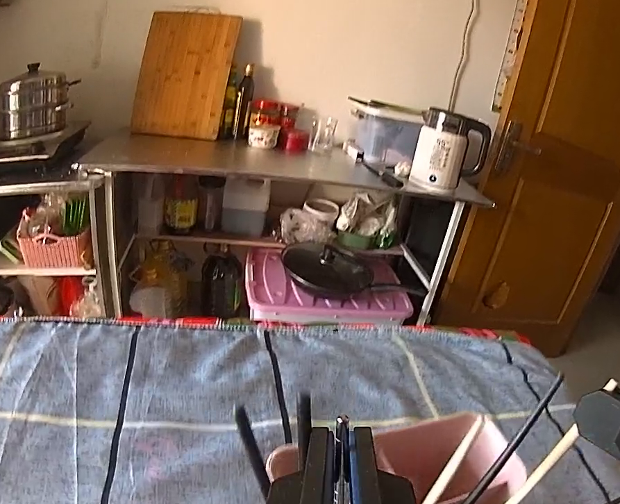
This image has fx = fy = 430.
### camera to the spot at (443,429) distance pls
Roughly is fine. Use a full sentence.
The image puts the spot at (443,429) at a depth of 24 cm.

### camera to the spot at (250,14) distance pls
Roughly is fine. Use a full sentence.
The image puts the spot at (250,14) at a depth of 130 cm.

### camera to the spot at (375,335) distance pls
Roughly is fine. Use a full sentence.
The image puts the spot at (375,335) at a depth of 53 cm.

### camera to the spot at (62,503) distance pls
Roughly is fine. Use a full sentence.
The image puts the spot at (62,503) at a depth of 26 cm.

### camera to the spot at (273,82) distance pls
Roughly is fine. Use a full sentence.
The image puts the spot at (273,82) at a depth of 142 cm.

